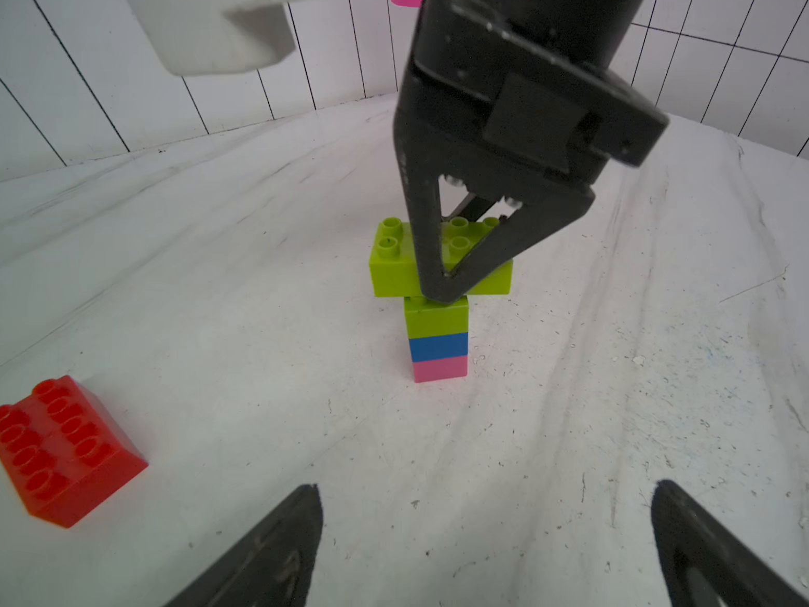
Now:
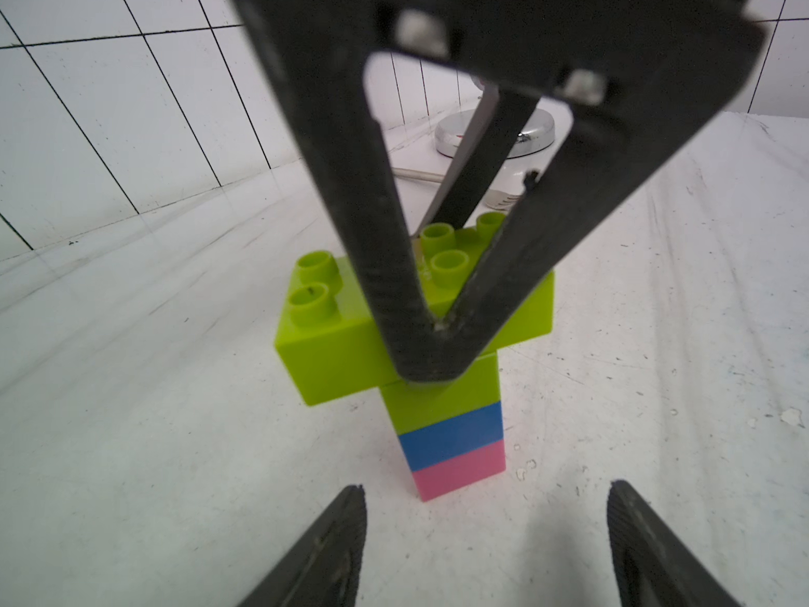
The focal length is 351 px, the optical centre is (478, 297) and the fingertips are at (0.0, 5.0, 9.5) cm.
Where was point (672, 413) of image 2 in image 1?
[572, 346]
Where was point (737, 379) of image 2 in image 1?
[618, 335]
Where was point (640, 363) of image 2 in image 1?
[564, 315]
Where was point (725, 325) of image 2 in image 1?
[627, 303]
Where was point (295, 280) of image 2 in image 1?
[380, 233]
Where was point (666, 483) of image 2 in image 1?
[553, 378]
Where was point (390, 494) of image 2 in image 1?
[395, 373]
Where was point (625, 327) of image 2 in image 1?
[563, 292]
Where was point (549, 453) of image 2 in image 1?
[494, 354]
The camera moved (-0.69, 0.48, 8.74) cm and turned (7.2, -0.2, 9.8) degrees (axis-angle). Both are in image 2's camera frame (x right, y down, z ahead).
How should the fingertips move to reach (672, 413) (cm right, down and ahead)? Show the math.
In image 1: (572, 346)
Lens distortion: small
With the camera's turn undone = (572, 346) rotated by (-7.2, 0.2, -9.8) degrees = (586, 374)
Disparity in x = 586 − 672 = -86 px
Pixels from centre = 586 − 478 = 108 px
Depth = (focal length × move right − pixels from centre × move ahead) ÷ disparity = (351 × (-0.69) − 108 × 8.74) ÷ (-86) = (-242.19 − 943.92) ÷ (-86) = -1186.11 ÷ (-86) = 13.8 cm
Right of the camera ≈ 7.6 cm
Down from the camera ≈ 4.2 cm
Offset = (right, down, depth) − fingertips = (7.6, 4.2, 13.8) − (0.0, 5.0, 9.5) = (7.6, -0.8, 4.3) cm
Would the fingertips close on that exact spot? no
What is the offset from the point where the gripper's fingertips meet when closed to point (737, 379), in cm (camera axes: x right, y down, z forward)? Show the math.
In image 1: (618, 335)
Lens distortion: small
With the camera's turn undone = (618, 335) rotated by (-7.2, 0.2, -9.8) degrees = (630, 355)
Disparity in x = 630 − 737 = -107 px
Pixels from centre = 630 − 478 = 152 px
Depth = (focal length × move right − pixels from centre × move ahead) ÷ disparity = (351 × (-0.69) − 152 × 8.74) ÷ (-107) = (-242.19 − 1328.48) ÷ (-107) = -1570.67 ÷ (-107) = 14.7 cm
Right of the camera ≈ 10.8 cm
Down from the camera ≈ 3.2 cm
Offset = (right, down, depth) − fingertips = (10.8, 3.2, 14.7) − (0.0, 5.0, 9.5) = (10.8, -1.8, 5.2) cm
Would the fingertips close on that exact spot? no
